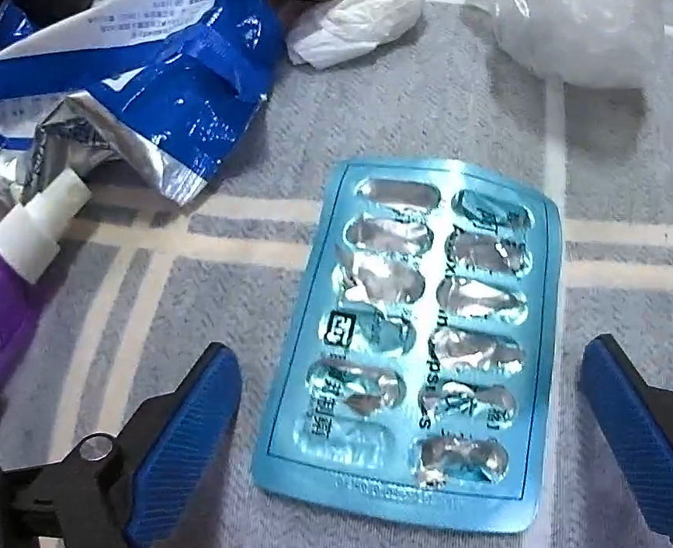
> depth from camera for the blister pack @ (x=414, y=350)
11.4 centimeters
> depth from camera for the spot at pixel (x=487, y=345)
11.2 centimeters
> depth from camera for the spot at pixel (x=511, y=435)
10.4 centimeters
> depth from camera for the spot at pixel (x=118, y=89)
12.5 centimeters
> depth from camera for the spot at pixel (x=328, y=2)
16.5 centimeters
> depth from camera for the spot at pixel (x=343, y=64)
17.2 centimeters
